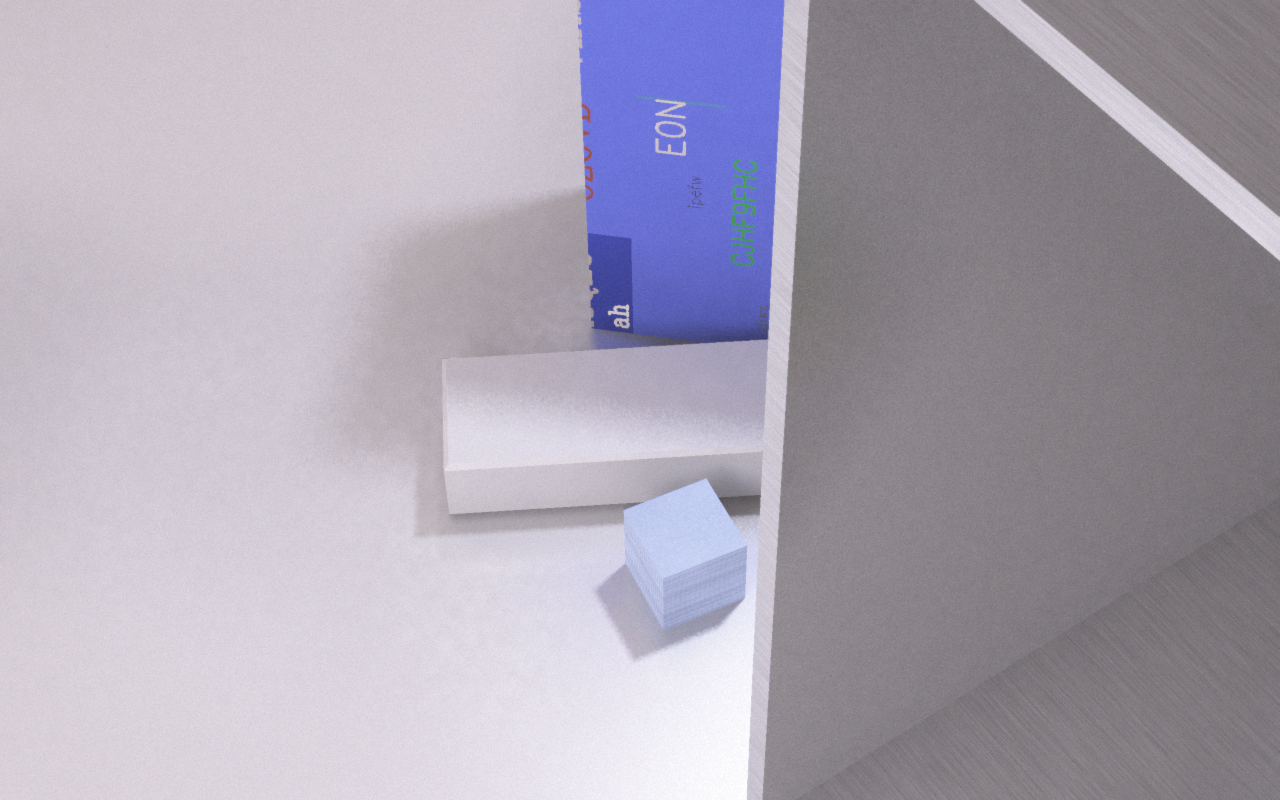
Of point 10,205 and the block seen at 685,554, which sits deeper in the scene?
point 10,205
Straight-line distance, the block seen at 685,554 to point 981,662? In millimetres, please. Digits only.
83
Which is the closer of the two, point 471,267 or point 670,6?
point 670,6
